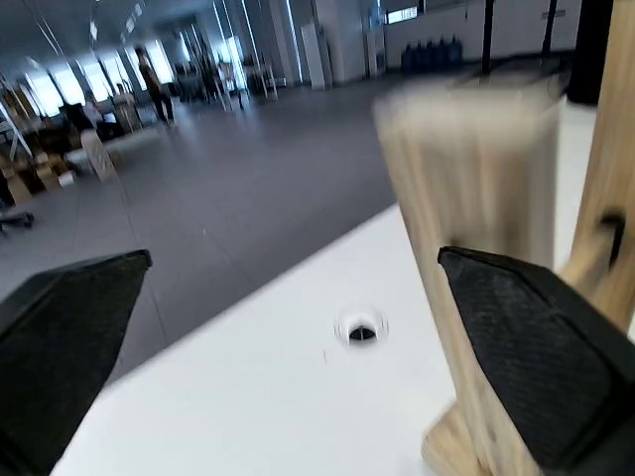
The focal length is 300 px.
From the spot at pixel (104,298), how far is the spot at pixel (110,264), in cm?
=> 0.9 cm
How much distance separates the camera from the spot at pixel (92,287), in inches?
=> 2.8 in
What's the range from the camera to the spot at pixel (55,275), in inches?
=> 2.5 in
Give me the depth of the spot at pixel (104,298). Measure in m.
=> 0.077 m
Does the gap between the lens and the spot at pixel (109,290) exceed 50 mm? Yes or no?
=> yes
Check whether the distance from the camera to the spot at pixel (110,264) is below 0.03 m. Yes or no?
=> no
